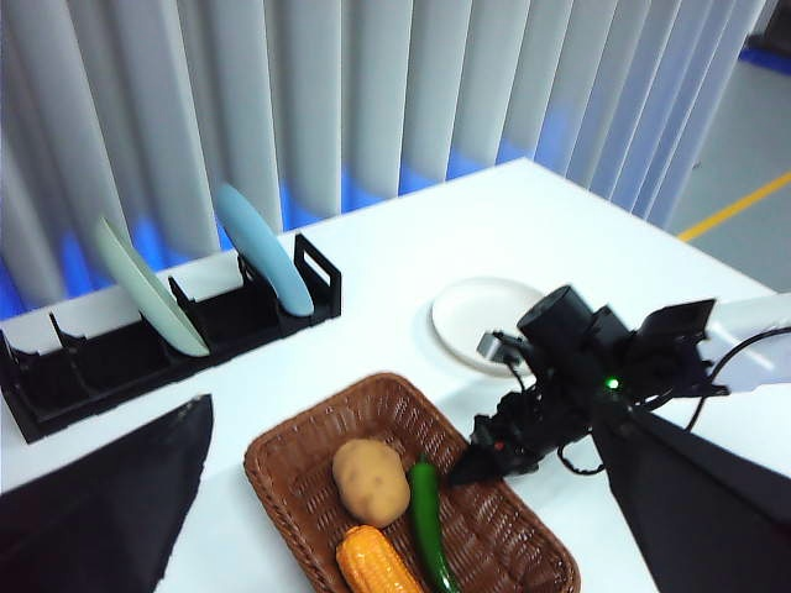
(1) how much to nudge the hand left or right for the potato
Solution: Roughly 0.035 metres left.
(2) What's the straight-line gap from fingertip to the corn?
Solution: About 0.410 metres from the corn.
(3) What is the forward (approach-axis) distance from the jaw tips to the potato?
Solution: It's 0.336 metres.
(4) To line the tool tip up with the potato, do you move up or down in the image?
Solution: Down, in the camera frame.
